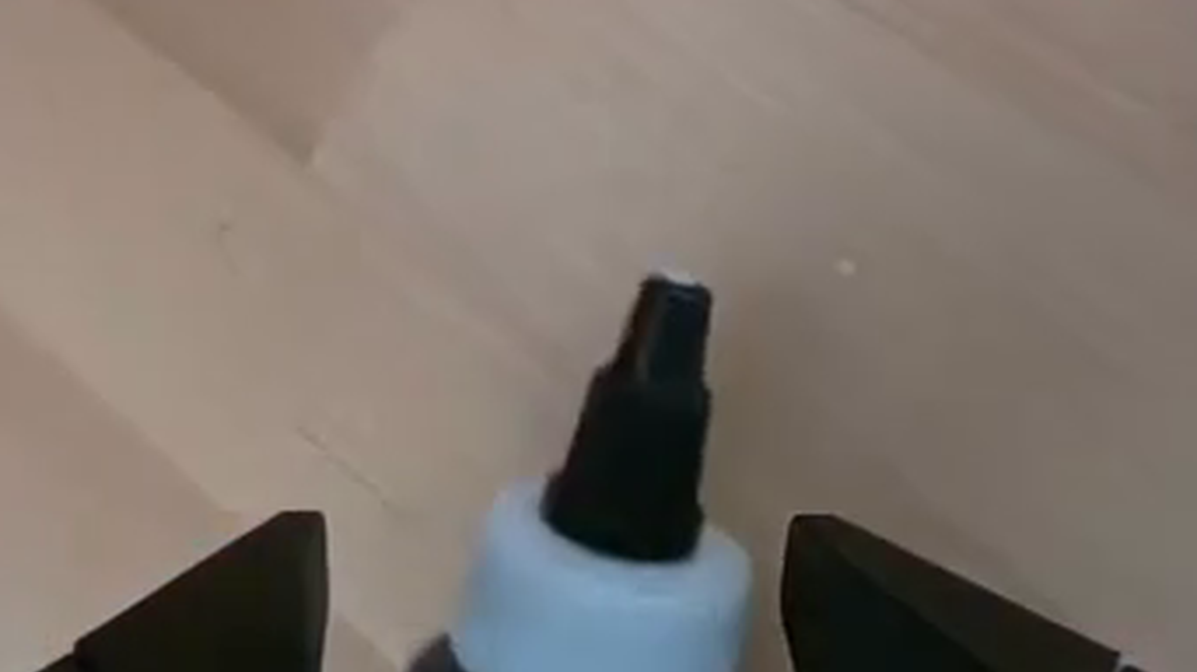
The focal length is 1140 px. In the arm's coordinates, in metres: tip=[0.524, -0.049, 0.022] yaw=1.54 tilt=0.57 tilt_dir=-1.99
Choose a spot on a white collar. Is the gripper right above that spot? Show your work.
White collar: at (586, 656)
Going straight down, the gripper lands at: (552, 565)
Offset right in the picture ≈ 0.005 m
Offset up in the picture ≈ -0.007 m
Picture right, in the arm's axes = (cos(yaw), sin(yaw)) = (cos(1.54), sin(1.54)) = (0.031, 1.000)
Picture up, in the arm's axes = (-sin(yaw), cos(yaw)) = (-1.000, 0.031)
Move = offset right · picture right + offset up · picture up = 0.005 · (0.031, 1.000) + (-0.007) · (-1.000, 0.031) = (0.007, 0.005) m
Goal = tip + move = (0.524, -0.049) + (0.007, 0.005) = (0.531, -0.044) m
Length of the move = √(0.007² + 0.005²) = 0.009 m
Lined up (within 0.02 m)? 0.009 < 0.02, so yes
